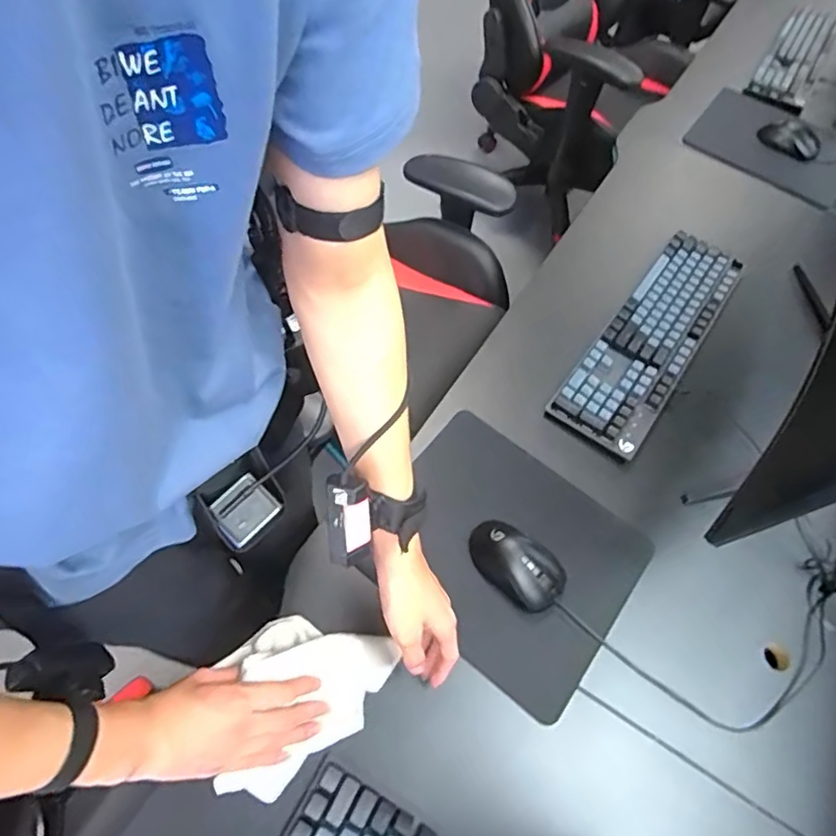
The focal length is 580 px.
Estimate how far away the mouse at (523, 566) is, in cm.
67.7
